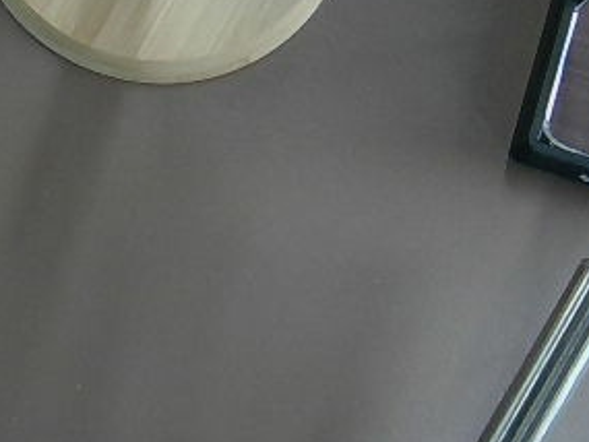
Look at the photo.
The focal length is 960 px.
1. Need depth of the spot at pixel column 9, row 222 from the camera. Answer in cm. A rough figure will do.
35
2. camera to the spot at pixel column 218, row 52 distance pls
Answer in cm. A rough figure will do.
37
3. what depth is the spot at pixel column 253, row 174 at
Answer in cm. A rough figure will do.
37
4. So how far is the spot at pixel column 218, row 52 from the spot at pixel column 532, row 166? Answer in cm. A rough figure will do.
13
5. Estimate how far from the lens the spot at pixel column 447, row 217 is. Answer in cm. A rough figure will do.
38
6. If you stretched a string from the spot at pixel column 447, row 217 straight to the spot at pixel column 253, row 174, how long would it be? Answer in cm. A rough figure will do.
8
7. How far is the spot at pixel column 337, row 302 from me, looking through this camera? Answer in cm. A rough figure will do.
37
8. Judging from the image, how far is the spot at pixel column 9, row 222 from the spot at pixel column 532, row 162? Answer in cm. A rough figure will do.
20
